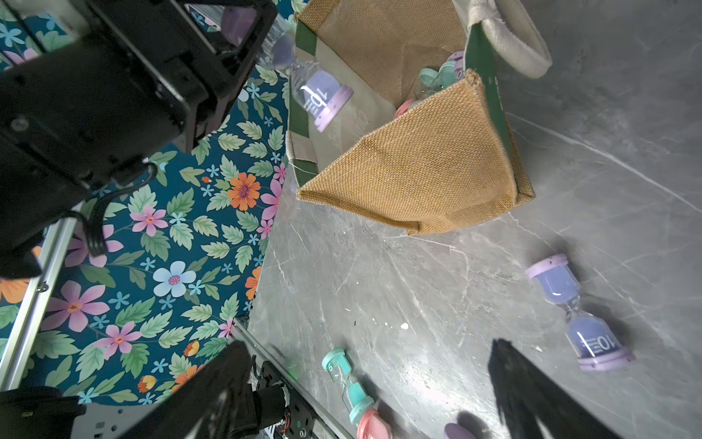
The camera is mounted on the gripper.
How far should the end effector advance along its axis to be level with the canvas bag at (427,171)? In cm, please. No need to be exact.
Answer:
Roughly 17 centimeters
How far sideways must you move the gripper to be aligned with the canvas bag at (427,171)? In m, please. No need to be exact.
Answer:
0.06 meters to the right
